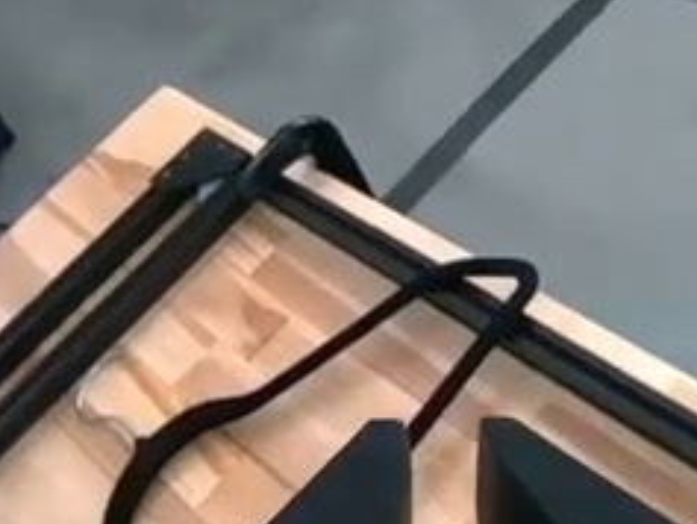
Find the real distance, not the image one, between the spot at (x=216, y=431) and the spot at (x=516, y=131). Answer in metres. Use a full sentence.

Measured point to point, the spot at (x=216, y=431) and the spot at (x=516, y=131) are 1.36 m apart.

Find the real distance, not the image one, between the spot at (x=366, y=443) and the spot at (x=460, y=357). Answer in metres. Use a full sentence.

Measured point to point, the spot at (x=366, y=443) and the spot at (x=460, y=357) are 0.44 m apart.

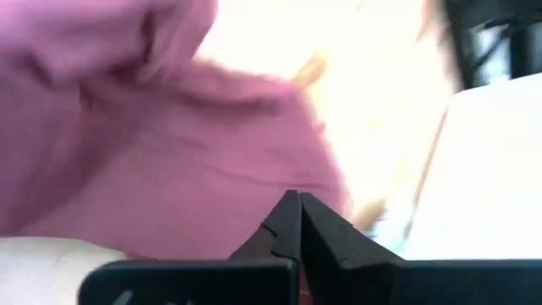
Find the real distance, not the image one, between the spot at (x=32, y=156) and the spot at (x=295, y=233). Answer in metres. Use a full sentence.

Measured point to point, the spot at (x=32, y=156) and the spot at (x=295, y=233) are 0.10 m apart.

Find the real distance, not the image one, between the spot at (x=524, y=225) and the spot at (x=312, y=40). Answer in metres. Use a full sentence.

Measured point to point, the spot at (x=524, y=225) and the spot at (x=312, y=40) are 0.26 m apart.

